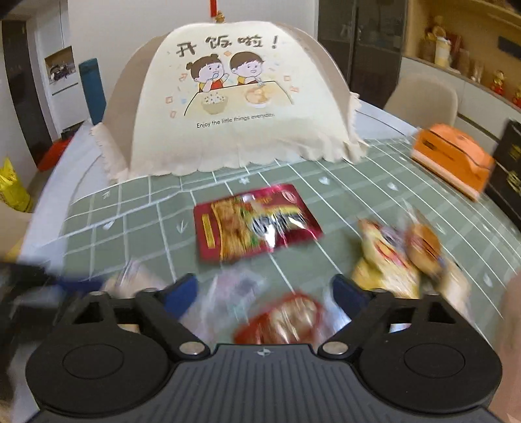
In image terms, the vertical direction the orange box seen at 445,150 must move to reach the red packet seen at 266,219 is down.
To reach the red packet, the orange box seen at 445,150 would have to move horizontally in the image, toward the left.
